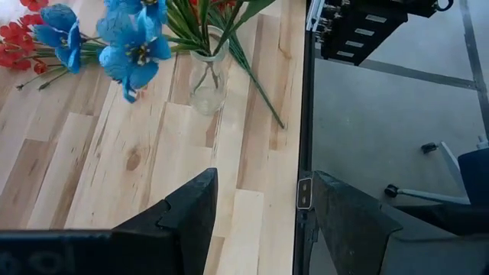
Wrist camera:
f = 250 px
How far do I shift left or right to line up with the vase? left: 6.9 cm
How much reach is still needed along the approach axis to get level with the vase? ~31.8 cm
